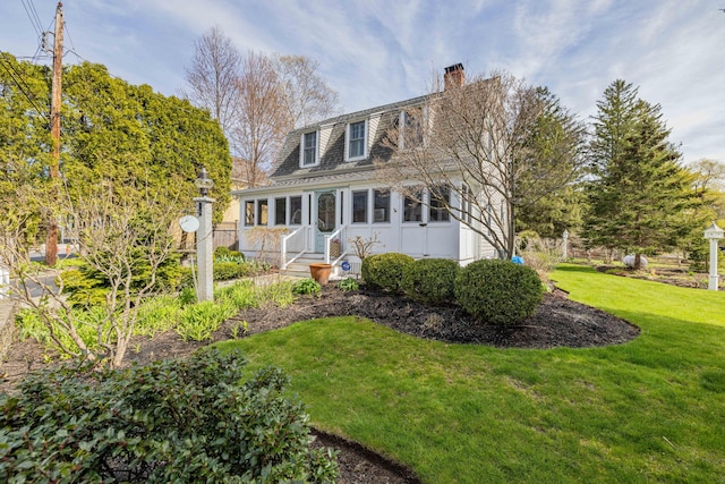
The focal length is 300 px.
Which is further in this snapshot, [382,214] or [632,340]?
[382,214]

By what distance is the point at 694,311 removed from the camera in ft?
21.8

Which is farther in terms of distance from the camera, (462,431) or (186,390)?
(462,431)

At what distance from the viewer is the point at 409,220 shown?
1038 centimetres

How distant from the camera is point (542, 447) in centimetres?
255

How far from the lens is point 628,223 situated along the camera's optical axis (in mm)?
13516

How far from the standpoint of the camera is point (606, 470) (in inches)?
91.1

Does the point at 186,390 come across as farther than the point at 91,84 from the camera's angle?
No

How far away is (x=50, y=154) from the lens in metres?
11.7

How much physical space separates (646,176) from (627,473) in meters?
16.5

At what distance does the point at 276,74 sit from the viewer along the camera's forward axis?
21.2 m

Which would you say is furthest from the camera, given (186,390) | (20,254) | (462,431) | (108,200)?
(108,200)

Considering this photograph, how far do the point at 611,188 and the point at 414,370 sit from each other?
634 inches

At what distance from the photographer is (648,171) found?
531 inches

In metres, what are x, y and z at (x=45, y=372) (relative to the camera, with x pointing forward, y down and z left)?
(1.80, 0.77, 1.88)

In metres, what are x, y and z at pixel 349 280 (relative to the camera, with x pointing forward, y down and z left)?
(8.38, 1.06, 0.36)

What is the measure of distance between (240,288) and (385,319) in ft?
12.4

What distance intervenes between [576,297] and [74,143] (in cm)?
1870

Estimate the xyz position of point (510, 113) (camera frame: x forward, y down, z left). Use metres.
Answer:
(6.09, -2.57, -2.97)

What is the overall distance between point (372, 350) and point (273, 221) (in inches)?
407

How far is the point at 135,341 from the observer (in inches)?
190

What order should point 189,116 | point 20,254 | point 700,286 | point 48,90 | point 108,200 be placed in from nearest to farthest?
point 20,254 → point 108,200 → point 700,286 → point 48,90 → point 189,116

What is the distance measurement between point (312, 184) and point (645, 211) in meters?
14.9
